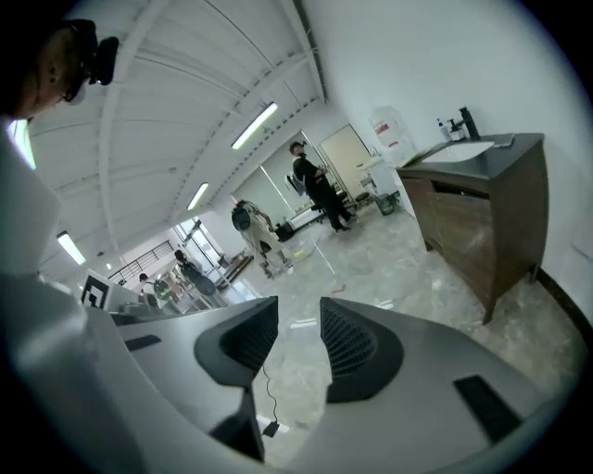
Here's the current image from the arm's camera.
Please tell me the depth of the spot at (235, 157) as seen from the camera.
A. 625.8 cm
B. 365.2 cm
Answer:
B
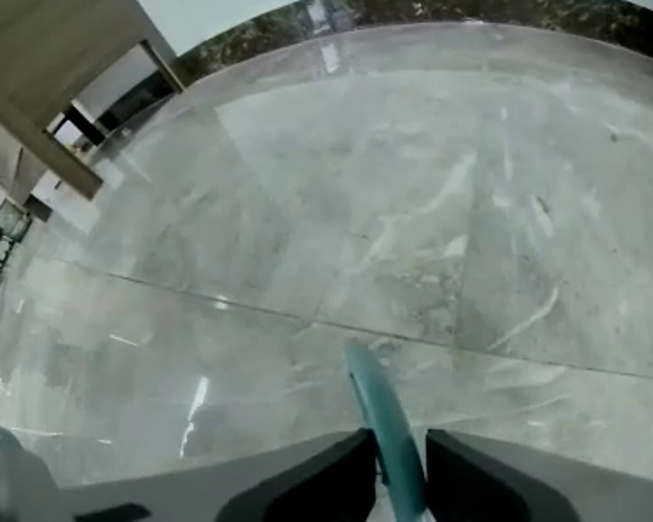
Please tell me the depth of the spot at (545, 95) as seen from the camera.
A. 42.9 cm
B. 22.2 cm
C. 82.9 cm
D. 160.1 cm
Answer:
B
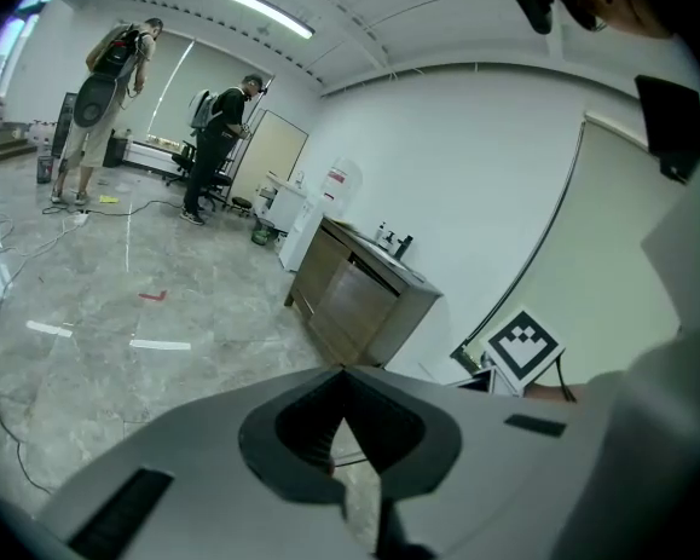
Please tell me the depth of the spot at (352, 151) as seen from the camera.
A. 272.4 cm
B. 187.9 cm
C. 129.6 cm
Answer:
B
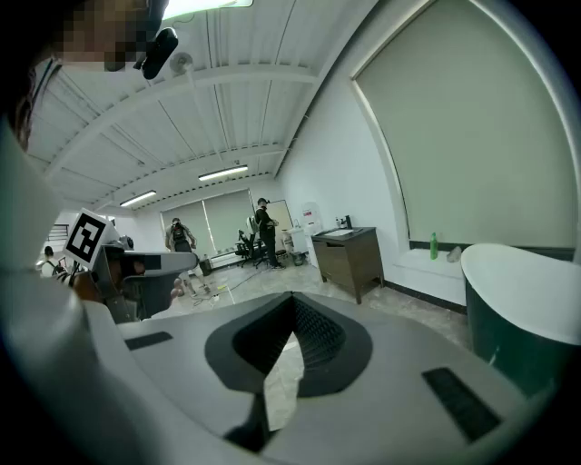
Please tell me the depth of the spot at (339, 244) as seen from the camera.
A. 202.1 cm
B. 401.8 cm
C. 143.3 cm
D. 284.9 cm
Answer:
C
